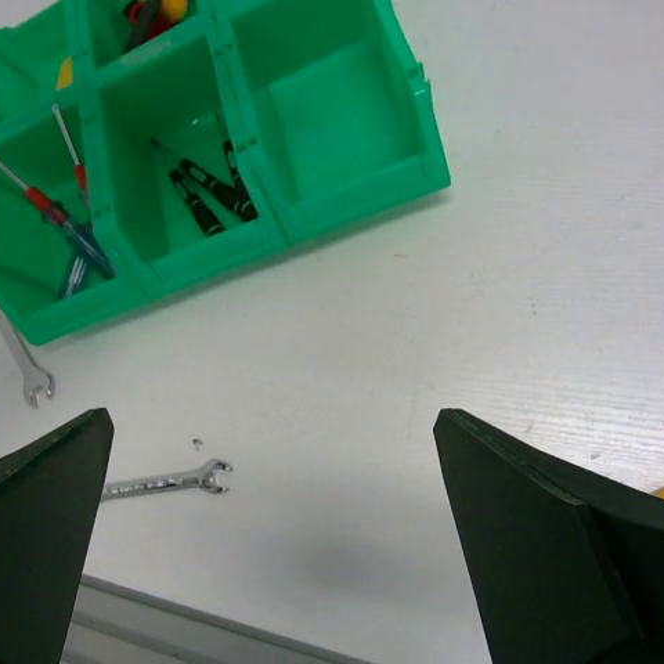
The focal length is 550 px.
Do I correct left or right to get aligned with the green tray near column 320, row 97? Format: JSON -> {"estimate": "right"}
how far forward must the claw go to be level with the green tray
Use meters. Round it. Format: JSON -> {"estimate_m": 0.37}
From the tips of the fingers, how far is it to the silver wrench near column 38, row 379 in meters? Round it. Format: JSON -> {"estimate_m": 0.40}
